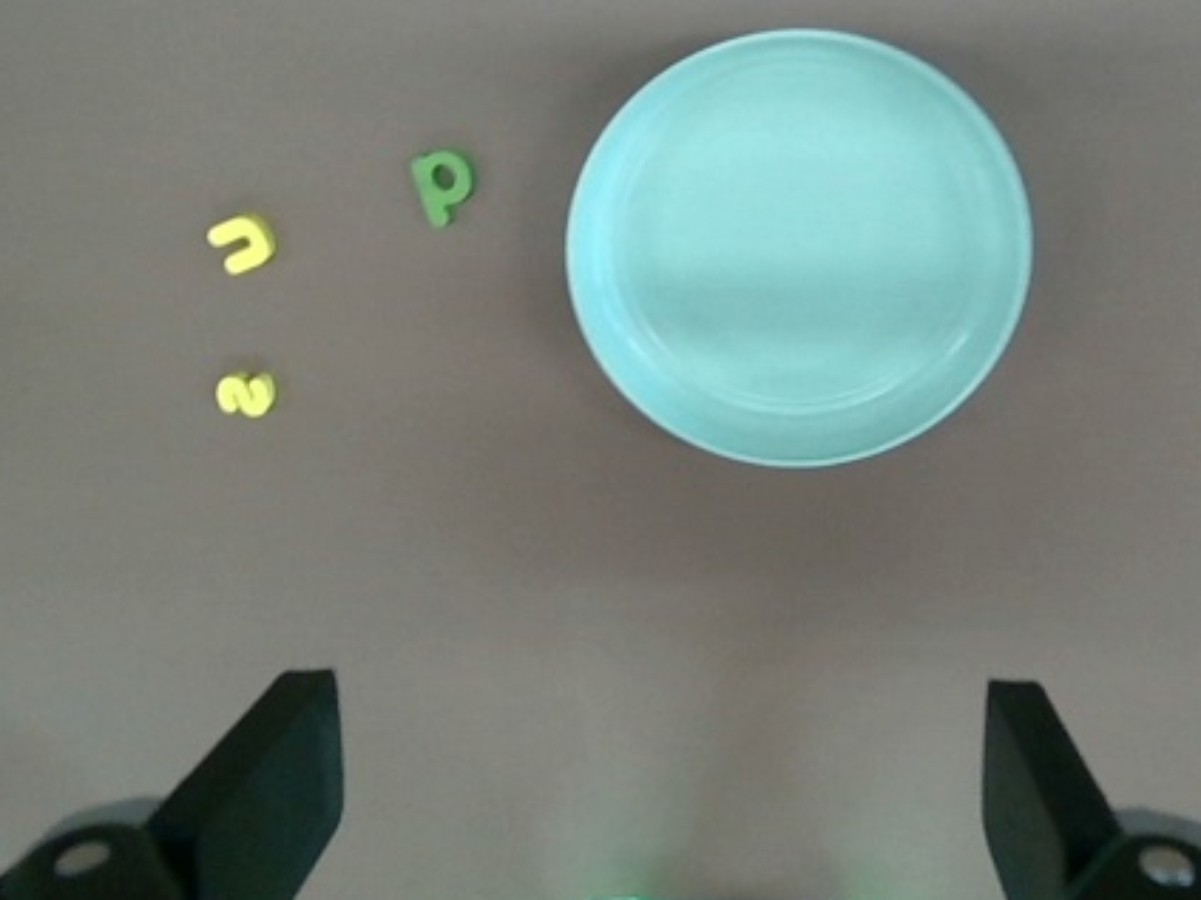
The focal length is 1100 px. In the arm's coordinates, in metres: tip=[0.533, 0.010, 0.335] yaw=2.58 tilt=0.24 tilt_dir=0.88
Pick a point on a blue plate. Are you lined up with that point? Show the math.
Blue plate: pixel (804, 242)
Spot straight below the gripper: (735, 176)
Gap right in the picture ≈ 0.030 m
Gap up in the picture ≈ -0.031 m
Picture right, in the arm's axes = (cos(yaw), sin(yaw)) = (cos(2.58), sin(2.58)) = (-0.846, 0.533)
Picture up, in the arm's axes = (-sin(yaw), cos(yaw)) = (-0.533, -0.846)
Move = gap right * picture right + gap up * picture up = 0.030 * (-0.846, 0.533) + (-0.031) * (-0.533, -0.846) = (-0.009, 0.042) m
Target = tip + move = (0.533, 0.010) + (-0.009, 0.042) = (0.524, 0.052) m
Length of the move = sqrt((-0.009)^2 + 0.042^2) = 0.043 m
Lined up (within 0.02 m)? 0.043 >= 0.02, so no
